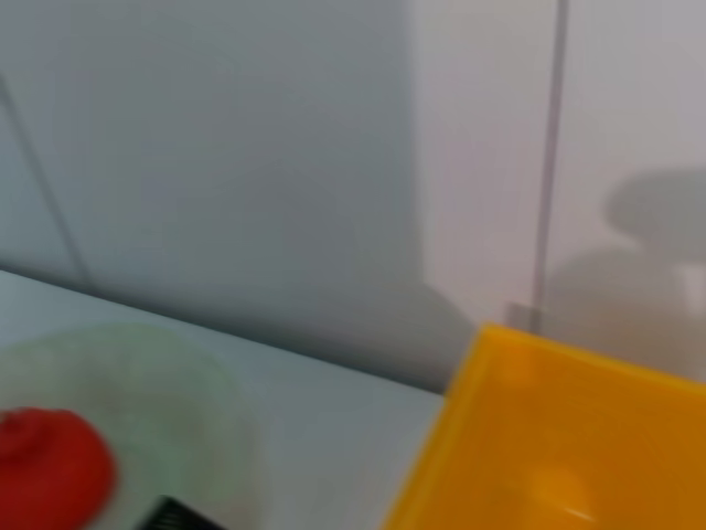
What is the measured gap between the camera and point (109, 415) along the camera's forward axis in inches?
18.22

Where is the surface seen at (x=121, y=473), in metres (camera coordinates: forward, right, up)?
(0.432, -0.153, -0.132)

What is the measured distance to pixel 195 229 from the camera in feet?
1.645

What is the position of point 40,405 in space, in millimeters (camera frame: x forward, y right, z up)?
(461, -219, -95)

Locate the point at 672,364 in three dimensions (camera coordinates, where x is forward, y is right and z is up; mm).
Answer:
(401, 185, -58)

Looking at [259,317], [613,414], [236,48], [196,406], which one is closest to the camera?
[613,414]

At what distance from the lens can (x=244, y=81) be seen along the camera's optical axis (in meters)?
0.400

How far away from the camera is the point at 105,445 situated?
0.435m

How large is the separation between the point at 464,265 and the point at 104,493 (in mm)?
263

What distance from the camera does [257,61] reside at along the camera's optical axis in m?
0.388

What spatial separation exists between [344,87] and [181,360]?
21.6 cm

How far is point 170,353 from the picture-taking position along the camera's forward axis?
460mm

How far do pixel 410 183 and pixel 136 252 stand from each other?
26.3cm

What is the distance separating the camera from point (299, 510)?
40.8cm

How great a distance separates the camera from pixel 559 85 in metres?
0.324

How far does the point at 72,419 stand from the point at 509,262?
28.5 centimetres

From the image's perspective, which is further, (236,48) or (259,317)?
(259,317)

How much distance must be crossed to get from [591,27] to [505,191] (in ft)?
0.324

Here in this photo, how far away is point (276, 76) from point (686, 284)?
0.255m

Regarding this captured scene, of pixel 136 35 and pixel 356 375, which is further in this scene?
pixel 356 375

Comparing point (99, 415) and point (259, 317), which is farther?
point (259, 317)

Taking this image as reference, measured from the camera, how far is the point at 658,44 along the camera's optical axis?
29.7 centimetres

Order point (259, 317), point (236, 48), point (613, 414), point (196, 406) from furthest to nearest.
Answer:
1. point (259, 317)
2. point (196, 406)
3. point (236, 48)
4. point (613, 414)
